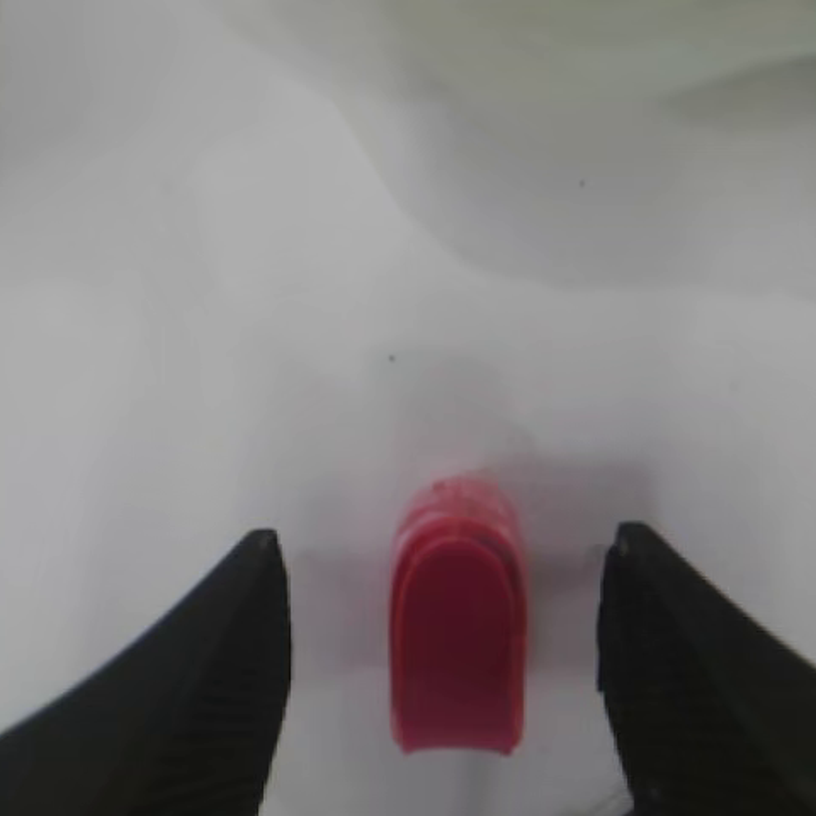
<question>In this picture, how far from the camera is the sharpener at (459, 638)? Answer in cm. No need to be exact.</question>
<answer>11</answer>
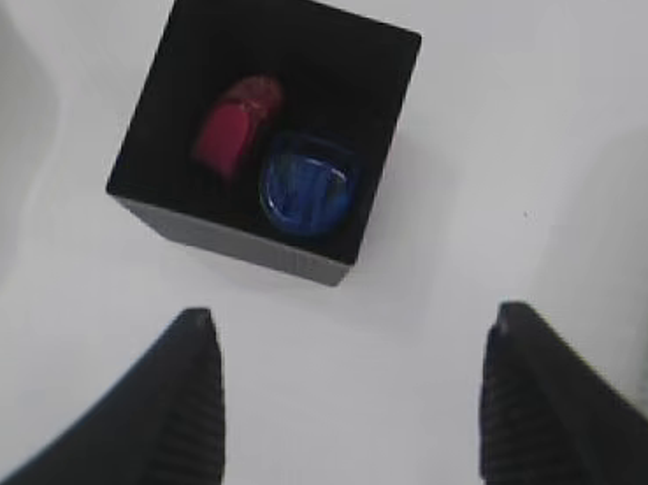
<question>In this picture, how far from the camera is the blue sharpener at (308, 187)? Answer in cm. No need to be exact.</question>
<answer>32</answer>
